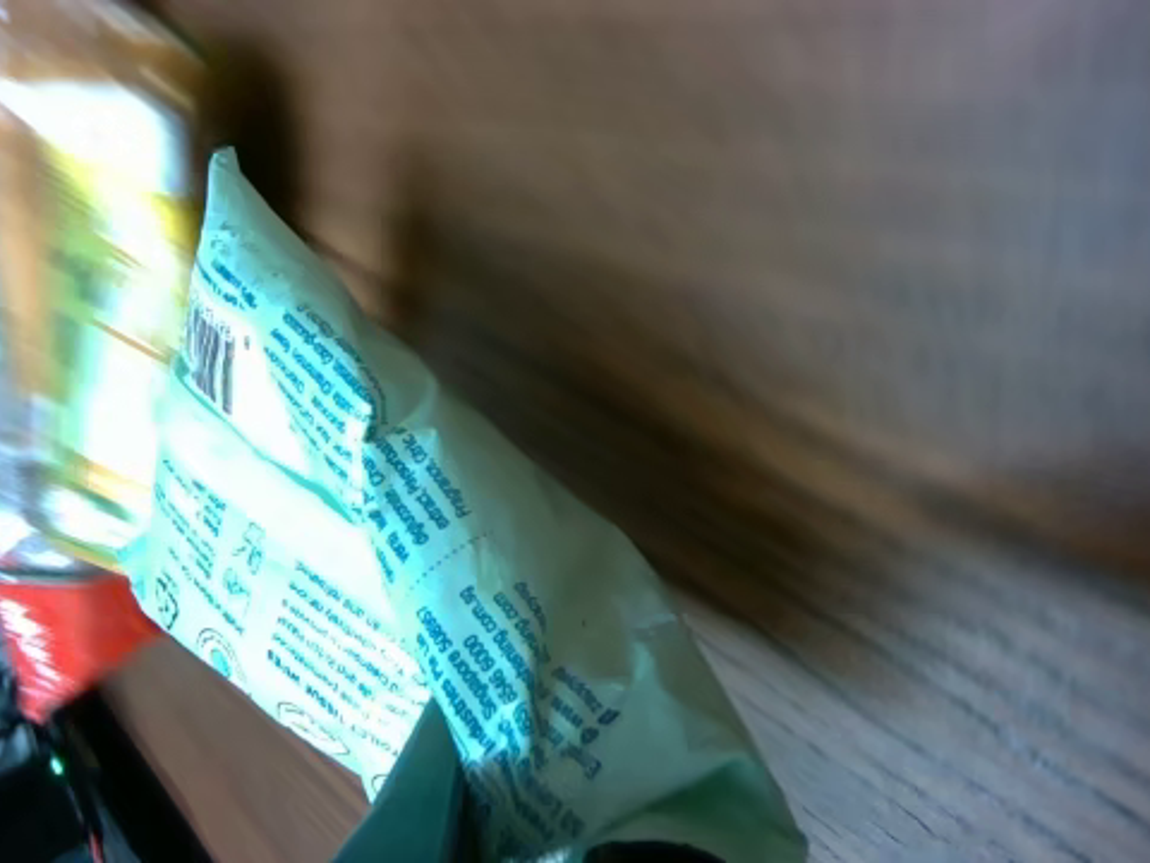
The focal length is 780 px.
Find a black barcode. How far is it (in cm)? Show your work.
Pixel: (207, 339)
Edges: (209, 310), (209, 399)
Size in the image = 399 − 310 = 89 px
Physical size ≈ 1.2 cm
Depth = focal length × physical size / size in the image = 780 × 1.2 / 89 = 10.5 cm
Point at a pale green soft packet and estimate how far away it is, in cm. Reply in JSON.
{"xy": [600, 734], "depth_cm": 7.1}
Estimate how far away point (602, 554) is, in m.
0.085
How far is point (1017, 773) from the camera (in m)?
0.100
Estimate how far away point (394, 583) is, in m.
0.081
